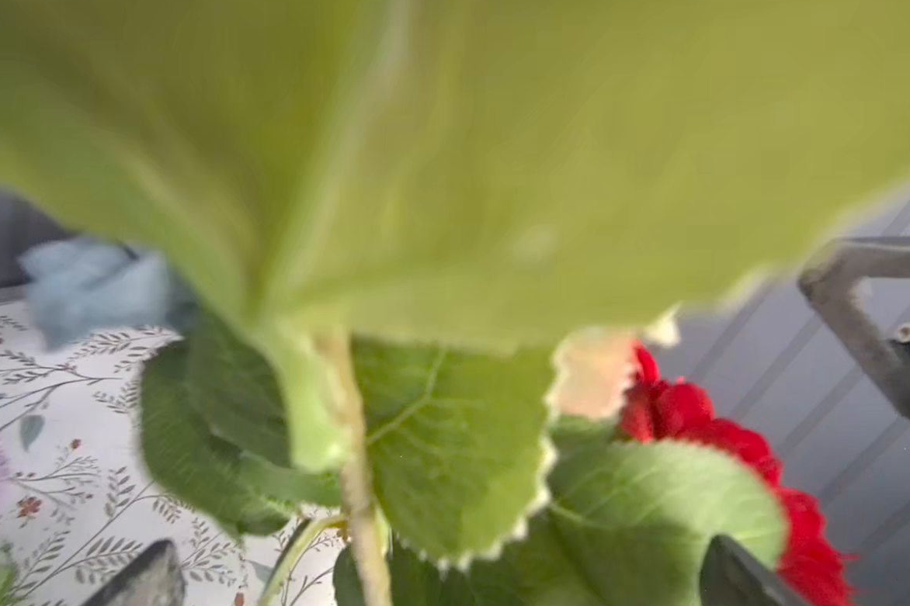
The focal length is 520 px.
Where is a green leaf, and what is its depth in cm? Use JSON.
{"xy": [642, 499], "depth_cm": 10.0}
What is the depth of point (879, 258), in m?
0.14
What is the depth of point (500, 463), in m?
0.08
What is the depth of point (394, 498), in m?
0.09
